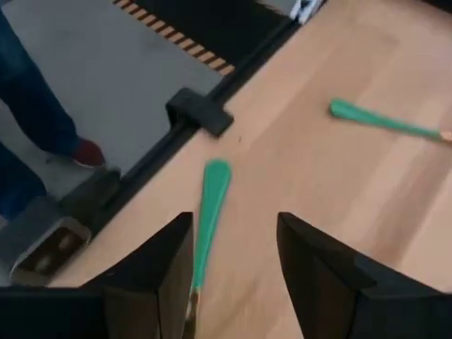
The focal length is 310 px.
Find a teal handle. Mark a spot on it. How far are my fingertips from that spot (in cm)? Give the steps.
Where the fingertips would meet: pixel (237, 224), depth: about 10.9 cm
Teal handle: pixel (345, 111), depth: about 26.8 cm
Ahead = object depth - fingertip depth = 26.8 - 10.9 = 15.9 cm
Right of the fingertips: about 11.0 cm
Down from the fingertips: about -7.2 cm
Straight-line distance = sqrt(ahead^2 + right^2 + down^2) = sqrt(15.9^2 + 11.0^2 + (-7.2)^2) = 20.6 cm
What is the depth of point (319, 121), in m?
0.269
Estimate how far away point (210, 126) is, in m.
0.261
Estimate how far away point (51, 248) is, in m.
0.190
